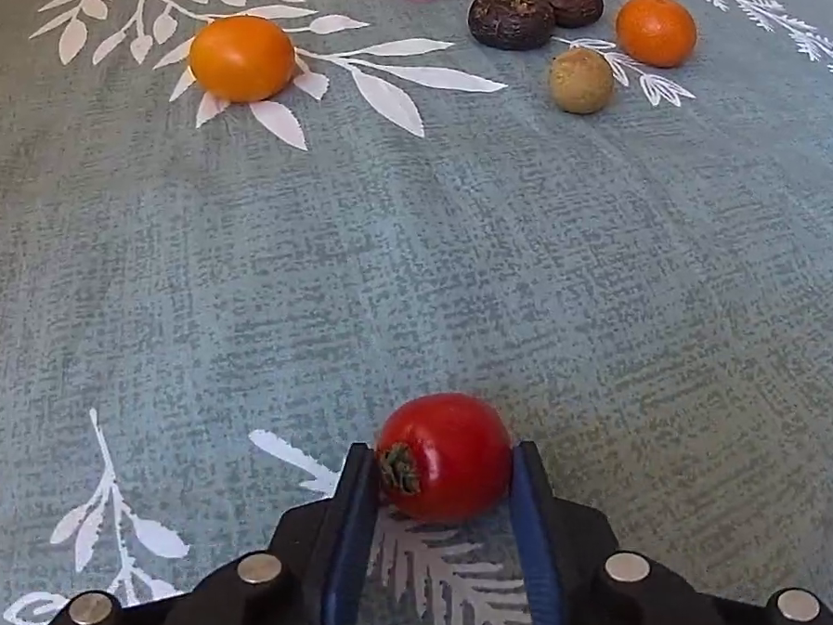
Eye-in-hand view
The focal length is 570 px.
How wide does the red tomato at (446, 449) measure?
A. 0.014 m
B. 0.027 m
B

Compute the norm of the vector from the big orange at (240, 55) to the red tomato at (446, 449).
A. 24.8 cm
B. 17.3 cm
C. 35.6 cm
B

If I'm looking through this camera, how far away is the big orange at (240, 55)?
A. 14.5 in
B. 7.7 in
B

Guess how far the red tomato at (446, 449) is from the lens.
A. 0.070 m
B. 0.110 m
B

